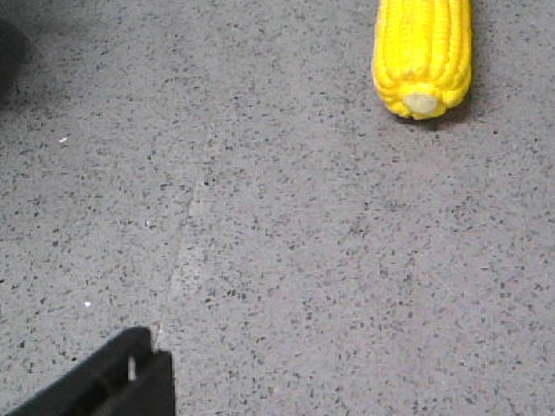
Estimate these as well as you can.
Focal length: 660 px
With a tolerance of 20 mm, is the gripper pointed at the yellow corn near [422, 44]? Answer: no
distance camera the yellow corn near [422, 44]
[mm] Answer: 324
